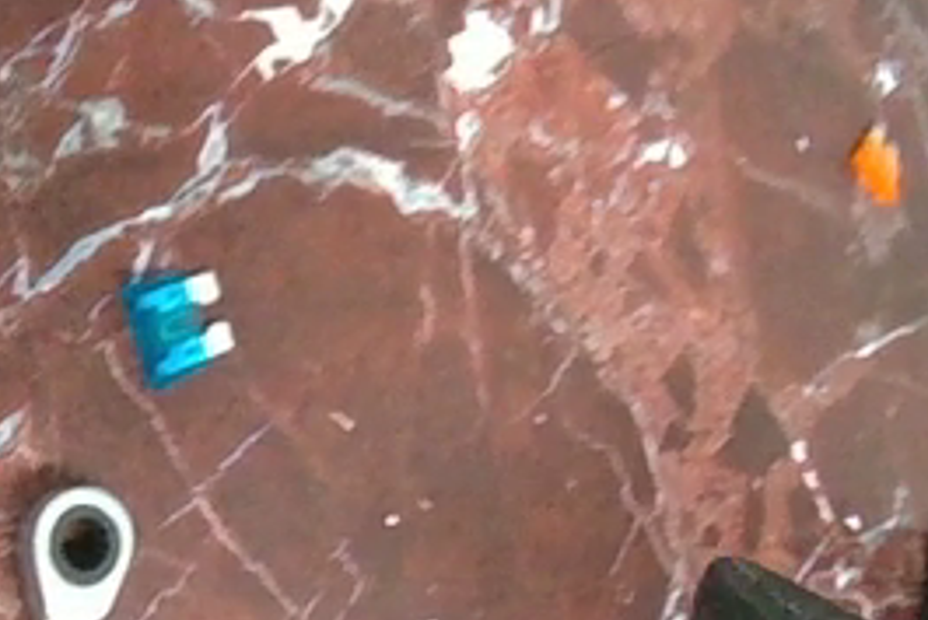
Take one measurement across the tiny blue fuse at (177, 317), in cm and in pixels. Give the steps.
True size ≈ 1.7 cm
Opposite edges: (165, 278), (194, 372)
Apparent size = √((194 − 165)² + (372 − 278)²) = 98 px
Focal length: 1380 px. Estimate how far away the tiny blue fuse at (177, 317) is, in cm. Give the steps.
Depth = focal length × true size ÷ apparent size = 1380 × 1.7 ÷ 98 = 23.9 cm
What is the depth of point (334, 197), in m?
0.266
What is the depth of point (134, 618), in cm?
23.6
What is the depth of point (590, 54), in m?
0.315
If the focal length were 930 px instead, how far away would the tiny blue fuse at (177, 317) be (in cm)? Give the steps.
Depth = focal length × true size ÷ apparent size = 930 × 1.7 ÷ 98 = 16.1 cm
